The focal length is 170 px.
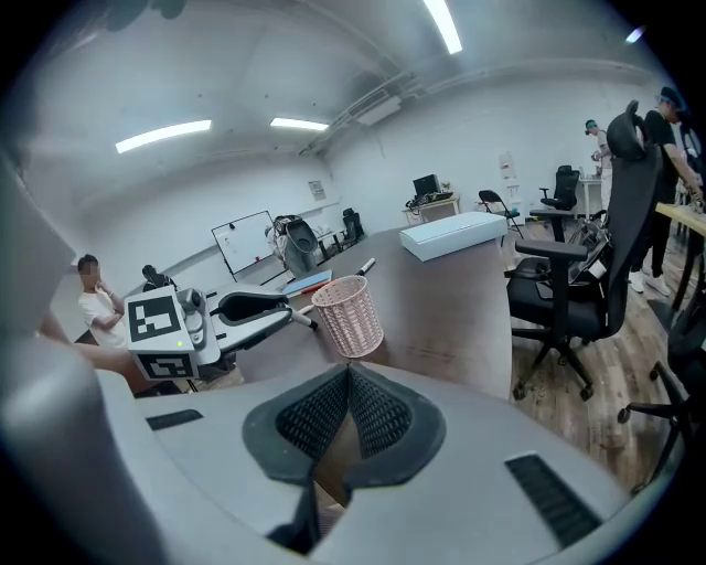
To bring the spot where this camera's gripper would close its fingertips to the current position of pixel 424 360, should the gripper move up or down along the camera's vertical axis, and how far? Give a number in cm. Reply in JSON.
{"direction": "down", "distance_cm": 5.1}

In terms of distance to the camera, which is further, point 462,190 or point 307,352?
point 462,190

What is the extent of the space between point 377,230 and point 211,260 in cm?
392.3

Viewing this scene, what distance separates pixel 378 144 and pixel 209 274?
15.036ft

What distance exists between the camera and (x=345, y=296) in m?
0.281

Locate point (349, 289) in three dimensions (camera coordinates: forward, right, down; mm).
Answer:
(277, -3, 17)

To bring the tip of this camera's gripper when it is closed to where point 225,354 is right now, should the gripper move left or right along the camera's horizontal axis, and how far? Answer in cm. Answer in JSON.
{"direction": "left", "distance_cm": 14.1}

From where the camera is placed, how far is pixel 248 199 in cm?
300.3

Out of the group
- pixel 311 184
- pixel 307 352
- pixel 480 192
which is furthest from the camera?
pixel 311 184

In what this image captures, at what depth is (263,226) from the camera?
314.0cm

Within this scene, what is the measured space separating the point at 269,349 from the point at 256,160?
4.437 meters

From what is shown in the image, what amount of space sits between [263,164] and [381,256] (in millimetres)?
4192

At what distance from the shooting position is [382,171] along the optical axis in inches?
141.46

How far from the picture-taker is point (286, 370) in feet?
0.845

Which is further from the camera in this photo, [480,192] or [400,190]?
[400,190]

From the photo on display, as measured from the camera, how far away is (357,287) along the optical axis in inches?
10.46

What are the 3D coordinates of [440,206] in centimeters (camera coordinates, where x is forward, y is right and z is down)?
(268.5, 163.7, -132.7)

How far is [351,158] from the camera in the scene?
3.889m

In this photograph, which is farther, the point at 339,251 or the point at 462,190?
the point at 339,251

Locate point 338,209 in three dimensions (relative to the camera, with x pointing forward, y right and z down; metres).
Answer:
(4.779, -0.388, -2.123)

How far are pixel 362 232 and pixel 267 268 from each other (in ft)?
8.883

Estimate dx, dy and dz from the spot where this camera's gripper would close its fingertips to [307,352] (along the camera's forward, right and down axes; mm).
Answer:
(179, -73, 81)

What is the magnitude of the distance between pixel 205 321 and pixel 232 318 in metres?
0.049

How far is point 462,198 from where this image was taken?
9.148 feet

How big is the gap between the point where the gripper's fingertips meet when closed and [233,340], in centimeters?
14.1

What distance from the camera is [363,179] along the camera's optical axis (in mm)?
3983

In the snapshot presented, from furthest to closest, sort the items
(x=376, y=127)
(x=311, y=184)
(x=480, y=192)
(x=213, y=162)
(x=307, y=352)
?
1. (x=311, y=184)
2. (x=376, y=127)
3. (x=213, y=162)
4. (x=480, y=192)
5. (x=307, y=352)
